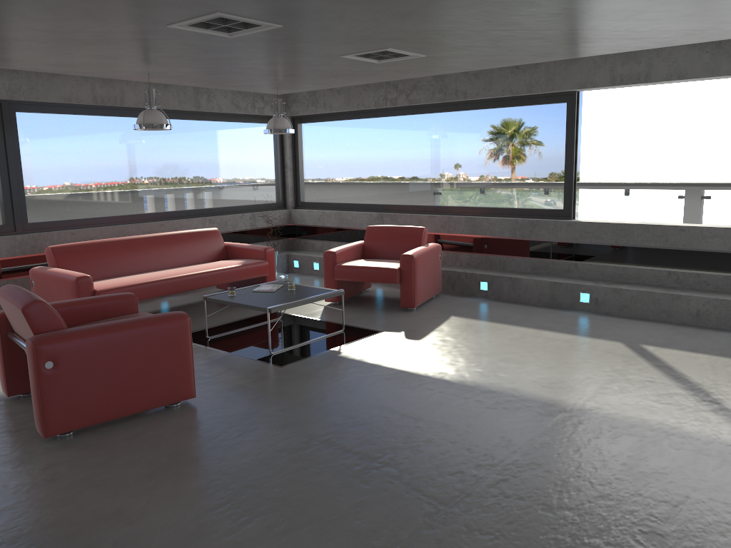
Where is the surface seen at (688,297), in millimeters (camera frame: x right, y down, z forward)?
(3268, 242, 6405)

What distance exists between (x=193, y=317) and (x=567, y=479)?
4930 millimetres

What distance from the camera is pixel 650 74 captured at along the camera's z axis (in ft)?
21.9

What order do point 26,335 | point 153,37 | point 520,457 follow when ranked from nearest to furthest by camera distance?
point 520,457, point 26,335, point 153,37

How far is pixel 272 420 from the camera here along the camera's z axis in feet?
13.9

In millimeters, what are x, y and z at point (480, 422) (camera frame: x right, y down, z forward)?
(747, 970, 4127)

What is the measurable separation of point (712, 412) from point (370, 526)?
261 centimetres

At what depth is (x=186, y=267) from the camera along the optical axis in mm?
7473

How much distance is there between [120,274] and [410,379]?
12.9ft

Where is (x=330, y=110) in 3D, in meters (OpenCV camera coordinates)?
(-0.53, -2.46, 9.56)

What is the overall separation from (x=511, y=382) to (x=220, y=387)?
2245 mm

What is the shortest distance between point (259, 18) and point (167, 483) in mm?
2941

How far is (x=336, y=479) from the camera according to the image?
11.2ft

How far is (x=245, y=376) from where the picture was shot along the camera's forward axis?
5.14 metres

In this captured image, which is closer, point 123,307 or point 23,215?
point 123,307

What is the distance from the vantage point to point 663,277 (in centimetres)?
690

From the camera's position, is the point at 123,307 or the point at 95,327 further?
the point at 123,307

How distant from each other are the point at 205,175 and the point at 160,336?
5349mm

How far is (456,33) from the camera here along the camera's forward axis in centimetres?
482

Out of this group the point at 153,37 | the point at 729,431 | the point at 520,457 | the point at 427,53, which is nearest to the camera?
the point at 520,457

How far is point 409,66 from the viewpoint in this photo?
253 inches

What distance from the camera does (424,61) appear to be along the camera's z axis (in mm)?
6078

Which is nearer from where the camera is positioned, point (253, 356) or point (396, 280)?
point (253, 356)
